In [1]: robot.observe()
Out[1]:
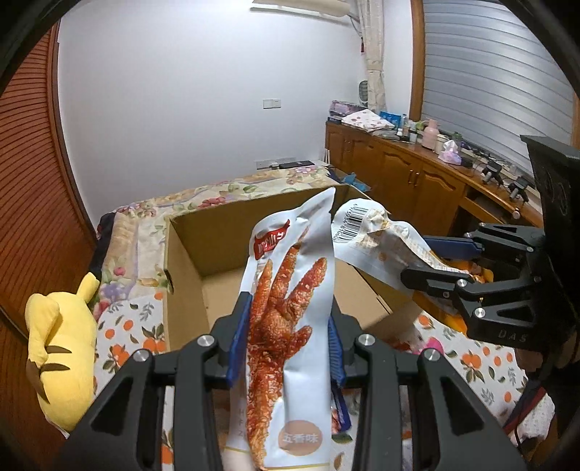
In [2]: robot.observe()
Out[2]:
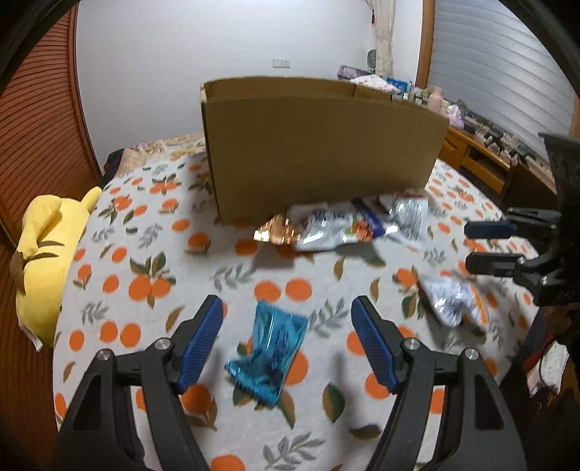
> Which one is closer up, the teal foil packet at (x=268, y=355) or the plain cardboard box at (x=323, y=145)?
the teal foil packet
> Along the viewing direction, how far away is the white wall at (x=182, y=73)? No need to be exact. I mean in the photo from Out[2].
131 centimeters
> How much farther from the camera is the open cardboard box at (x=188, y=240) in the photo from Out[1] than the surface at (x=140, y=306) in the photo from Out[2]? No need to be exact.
17 centimeters
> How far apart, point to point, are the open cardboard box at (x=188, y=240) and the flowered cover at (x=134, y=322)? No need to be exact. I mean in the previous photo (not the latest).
17 centimeters
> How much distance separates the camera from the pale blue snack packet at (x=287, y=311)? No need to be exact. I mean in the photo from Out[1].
10 centimeters
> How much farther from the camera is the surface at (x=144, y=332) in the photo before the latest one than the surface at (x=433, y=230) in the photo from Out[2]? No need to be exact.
4 centimeters
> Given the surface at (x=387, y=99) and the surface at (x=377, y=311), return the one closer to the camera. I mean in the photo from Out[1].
the surface at (x=377, y=311)
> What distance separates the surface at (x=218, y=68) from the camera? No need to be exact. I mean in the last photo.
143 centimeters
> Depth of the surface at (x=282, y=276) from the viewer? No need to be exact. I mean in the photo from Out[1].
11 centimeters
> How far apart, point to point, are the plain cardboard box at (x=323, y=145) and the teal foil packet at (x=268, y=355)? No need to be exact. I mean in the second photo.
17 centimeters
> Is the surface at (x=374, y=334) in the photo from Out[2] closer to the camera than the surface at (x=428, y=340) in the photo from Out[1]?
yes
